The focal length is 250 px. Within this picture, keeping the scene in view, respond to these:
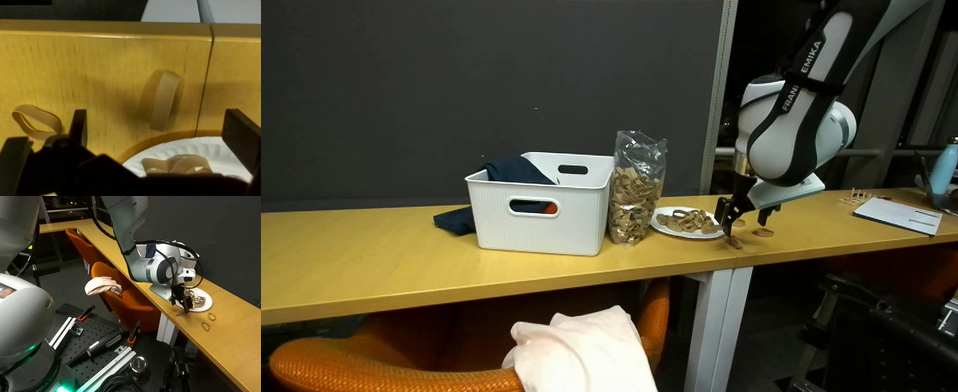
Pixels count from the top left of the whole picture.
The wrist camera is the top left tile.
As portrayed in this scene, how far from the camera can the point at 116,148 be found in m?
0.264

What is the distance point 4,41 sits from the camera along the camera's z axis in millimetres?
209

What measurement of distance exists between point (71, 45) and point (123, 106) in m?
0.070

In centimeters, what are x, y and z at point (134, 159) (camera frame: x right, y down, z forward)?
(0.3, 6.0, 25.0)

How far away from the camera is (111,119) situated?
240 millimetres

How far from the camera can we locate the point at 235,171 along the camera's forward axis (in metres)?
0.245

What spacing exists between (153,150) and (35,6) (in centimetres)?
102.5

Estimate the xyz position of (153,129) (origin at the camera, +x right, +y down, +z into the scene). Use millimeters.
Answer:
(21, 30, 238)

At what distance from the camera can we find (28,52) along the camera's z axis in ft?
0.694

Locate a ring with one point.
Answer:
(37,121)

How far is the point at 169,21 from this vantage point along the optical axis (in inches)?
8.65

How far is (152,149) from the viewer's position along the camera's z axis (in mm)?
238

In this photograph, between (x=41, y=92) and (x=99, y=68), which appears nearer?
(x=99, y=68)

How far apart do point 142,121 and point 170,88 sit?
0.049 m

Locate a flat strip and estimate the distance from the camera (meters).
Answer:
(165,102), 0.205 meters

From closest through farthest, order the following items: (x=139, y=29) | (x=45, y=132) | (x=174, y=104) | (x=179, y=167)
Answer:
(x=139, y=29) < (x=174, y=104) < (x=179, y=167) < (x=45, y=132)

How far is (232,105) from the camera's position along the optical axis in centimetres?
20.3

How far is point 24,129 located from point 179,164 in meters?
0.158

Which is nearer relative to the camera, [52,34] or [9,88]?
[52,34]
